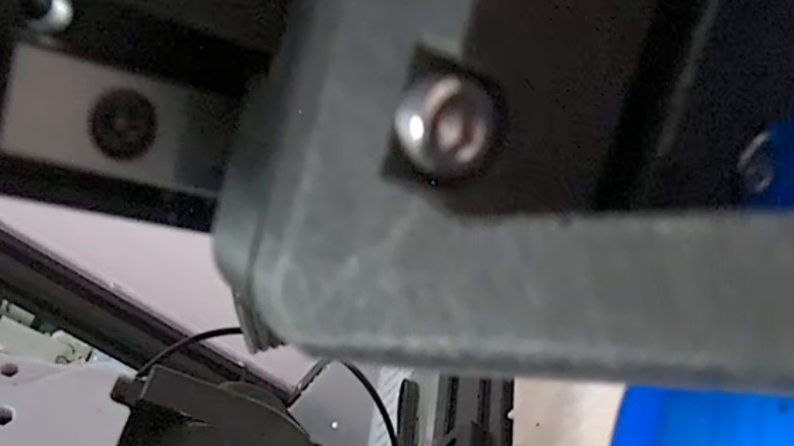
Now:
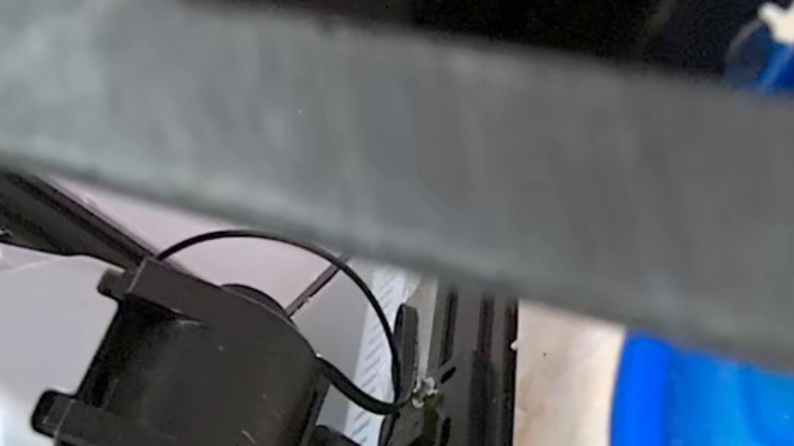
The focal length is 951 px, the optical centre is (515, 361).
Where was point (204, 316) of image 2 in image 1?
[210, 418]
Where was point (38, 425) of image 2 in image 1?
out of view
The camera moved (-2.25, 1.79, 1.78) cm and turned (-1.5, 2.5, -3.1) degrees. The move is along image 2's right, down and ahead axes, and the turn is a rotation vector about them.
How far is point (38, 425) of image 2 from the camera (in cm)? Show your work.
In image 1: out of view, so can't triangulate
Depth ~ 29.3 cm
